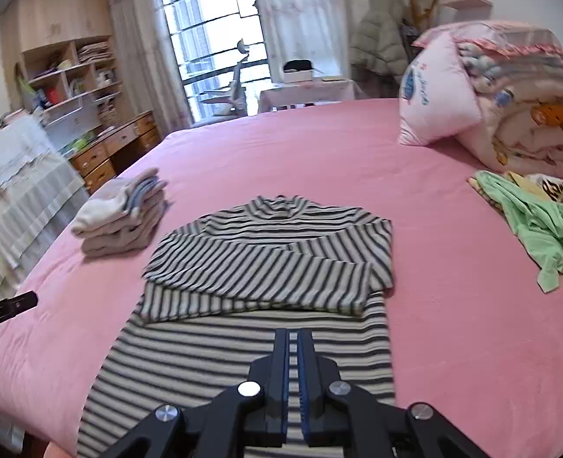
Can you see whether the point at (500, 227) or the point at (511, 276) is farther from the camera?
I think the point at (500, 227).
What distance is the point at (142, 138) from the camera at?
215.8 cm, roughly.
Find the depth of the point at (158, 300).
It's about 42.2 cm away.
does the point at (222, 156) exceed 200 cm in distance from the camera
nope
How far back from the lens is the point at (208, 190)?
Its depth is about 76.6 cm.
